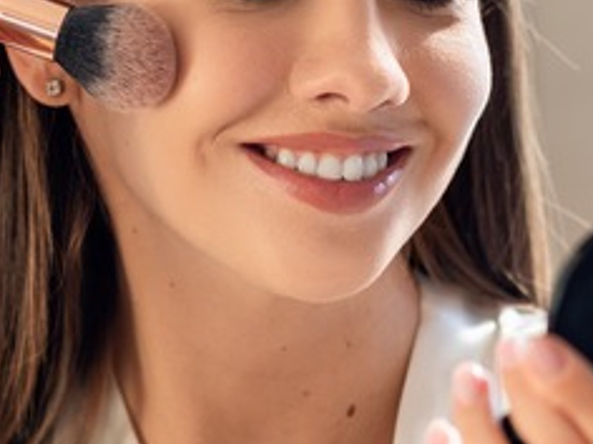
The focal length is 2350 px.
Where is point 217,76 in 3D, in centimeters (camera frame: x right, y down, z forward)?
(-3, -6, 97)

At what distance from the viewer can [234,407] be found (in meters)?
1.15

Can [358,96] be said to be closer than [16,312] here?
Yes

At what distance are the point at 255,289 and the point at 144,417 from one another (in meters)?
0.11

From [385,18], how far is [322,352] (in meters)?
0.21

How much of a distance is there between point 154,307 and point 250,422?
0.07m

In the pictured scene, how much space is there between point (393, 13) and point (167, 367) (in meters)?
0.25

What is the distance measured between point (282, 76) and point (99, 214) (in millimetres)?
244

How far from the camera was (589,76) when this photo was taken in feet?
7.25

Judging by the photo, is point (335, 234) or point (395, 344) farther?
point (395, 344)

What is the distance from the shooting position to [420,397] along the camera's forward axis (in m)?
1.14

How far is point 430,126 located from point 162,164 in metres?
0.12

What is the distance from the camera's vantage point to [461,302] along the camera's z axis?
119cm

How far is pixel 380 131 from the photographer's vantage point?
0.98 meters

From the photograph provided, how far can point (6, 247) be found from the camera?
1175 millimetres

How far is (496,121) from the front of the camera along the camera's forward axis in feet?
3.90

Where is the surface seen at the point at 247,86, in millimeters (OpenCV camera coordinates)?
(-20, -56, 966)

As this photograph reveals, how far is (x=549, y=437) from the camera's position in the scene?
2.07ft

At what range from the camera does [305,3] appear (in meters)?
0.97

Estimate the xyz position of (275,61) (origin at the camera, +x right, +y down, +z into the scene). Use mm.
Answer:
(-9, -66, 966)
